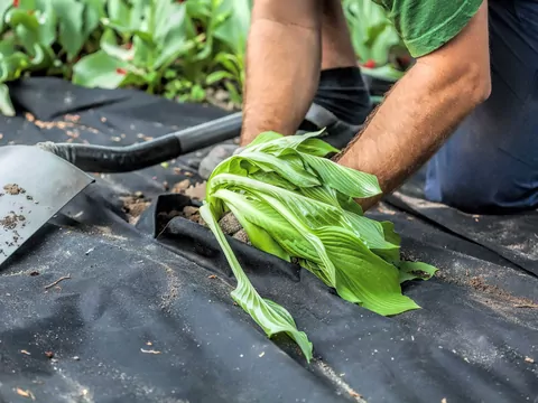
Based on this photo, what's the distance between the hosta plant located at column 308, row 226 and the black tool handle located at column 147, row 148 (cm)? ~44 centimetres
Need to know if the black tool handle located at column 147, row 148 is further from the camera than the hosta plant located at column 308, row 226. Yes
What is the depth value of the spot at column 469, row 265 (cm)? ~140 centimetres
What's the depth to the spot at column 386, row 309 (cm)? ~126 centimetres
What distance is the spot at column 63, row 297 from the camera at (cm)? ~125 centimetres
